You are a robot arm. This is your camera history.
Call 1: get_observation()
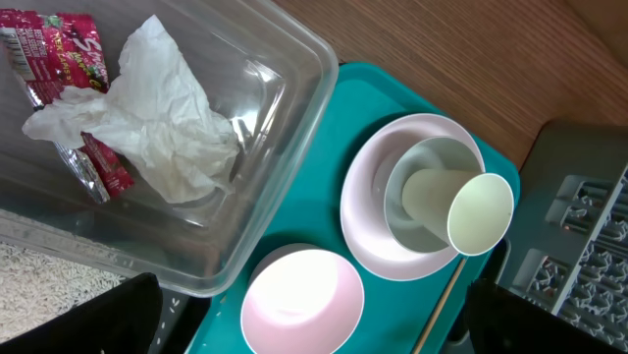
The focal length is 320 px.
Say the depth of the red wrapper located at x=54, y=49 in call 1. The depth is 216 millimetres.
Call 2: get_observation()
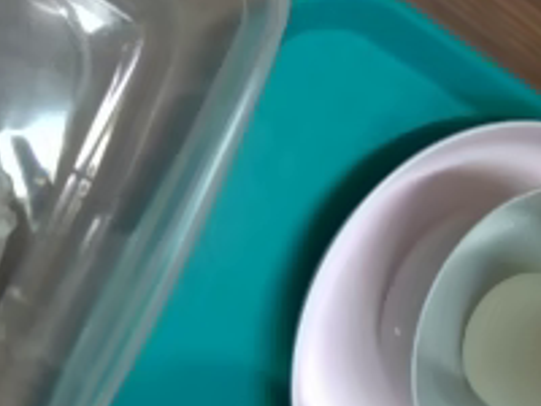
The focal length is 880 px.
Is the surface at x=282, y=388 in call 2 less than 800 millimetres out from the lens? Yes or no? yes
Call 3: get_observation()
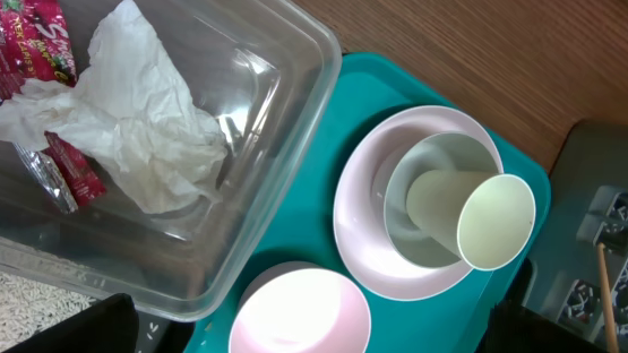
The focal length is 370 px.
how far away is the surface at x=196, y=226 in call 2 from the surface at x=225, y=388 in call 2 Straight line: 131 millimetres.
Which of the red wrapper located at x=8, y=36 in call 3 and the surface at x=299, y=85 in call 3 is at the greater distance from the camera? The farther one is the surface at x=299, y=85 in call 3.
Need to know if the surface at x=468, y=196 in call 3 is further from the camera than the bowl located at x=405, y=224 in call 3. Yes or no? no
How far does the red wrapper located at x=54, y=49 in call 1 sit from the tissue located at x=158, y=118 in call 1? About 77 millimetres, straight-line.
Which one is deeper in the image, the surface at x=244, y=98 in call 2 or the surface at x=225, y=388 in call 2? I think the surface at x=225, y=388 in call 2.
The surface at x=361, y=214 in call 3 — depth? Maybe 337 millimetres.
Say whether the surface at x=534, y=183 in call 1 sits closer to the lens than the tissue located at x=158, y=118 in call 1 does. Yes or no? no
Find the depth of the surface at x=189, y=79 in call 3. Somewhere near 280 millimetres.
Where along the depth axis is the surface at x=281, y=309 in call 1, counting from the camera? Depth: 333 millimetres.
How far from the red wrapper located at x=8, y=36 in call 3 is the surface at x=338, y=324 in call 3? That's roughly 318 millimetres.
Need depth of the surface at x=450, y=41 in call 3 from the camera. About 352 millimetres from the camera.
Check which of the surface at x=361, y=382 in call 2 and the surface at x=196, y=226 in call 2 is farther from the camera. The surface at x=361, y=382 in call 2 is the more distant one.
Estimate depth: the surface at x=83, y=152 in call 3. 236 millimetres.
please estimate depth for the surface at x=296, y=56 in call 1 The surface at x=296, y=56 in call 1 sits about 235 millimetres away.
